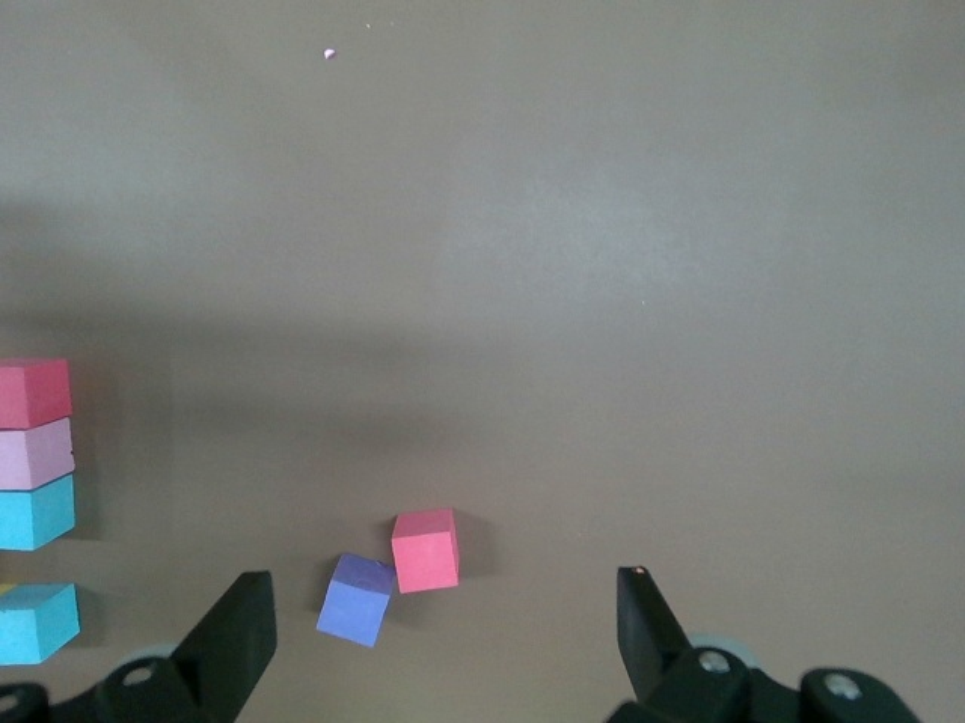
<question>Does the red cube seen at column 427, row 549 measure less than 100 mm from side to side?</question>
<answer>yes</answer>
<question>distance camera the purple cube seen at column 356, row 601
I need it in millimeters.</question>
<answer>Approximately 584 mm.</answer>
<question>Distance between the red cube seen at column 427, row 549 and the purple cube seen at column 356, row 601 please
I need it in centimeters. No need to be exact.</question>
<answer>Roughly 9 cm in a straight line.</answer>
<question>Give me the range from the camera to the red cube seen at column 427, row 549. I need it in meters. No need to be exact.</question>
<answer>I'd estimate 0.57 m.</answer>
